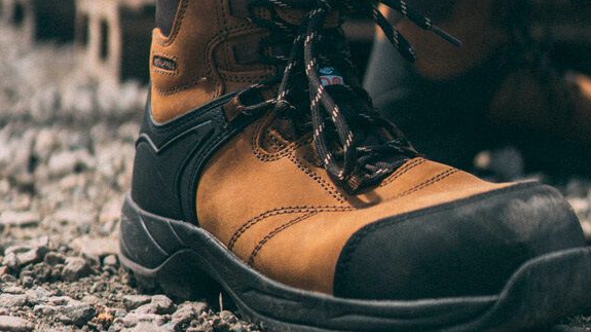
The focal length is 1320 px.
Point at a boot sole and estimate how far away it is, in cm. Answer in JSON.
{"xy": [343, 317], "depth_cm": 68.0}
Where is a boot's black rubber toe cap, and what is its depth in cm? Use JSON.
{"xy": [457, 245], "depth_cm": 66.3}
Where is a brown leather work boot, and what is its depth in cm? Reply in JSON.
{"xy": [319, 168], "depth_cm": 73.8}
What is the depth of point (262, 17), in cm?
77.3
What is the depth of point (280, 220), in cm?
71.6
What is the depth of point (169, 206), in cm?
77.9
